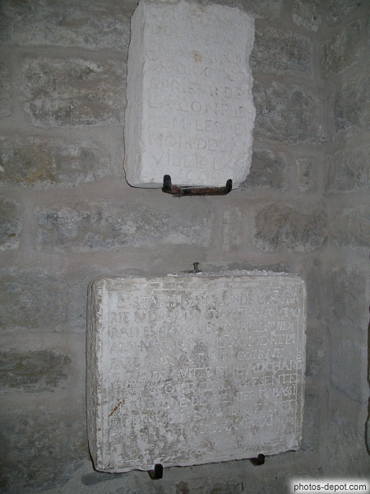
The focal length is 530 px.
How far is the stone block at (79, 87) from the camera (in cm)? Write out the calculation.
Endpoints: (21, 90), (124, 90)
Real span ≈ 34.8 cm
Apparent span = 124 − 21 = 103 px
Depth = focal length × real span / apparent span = 530 × 34.8 / 103 = 179.1 cm
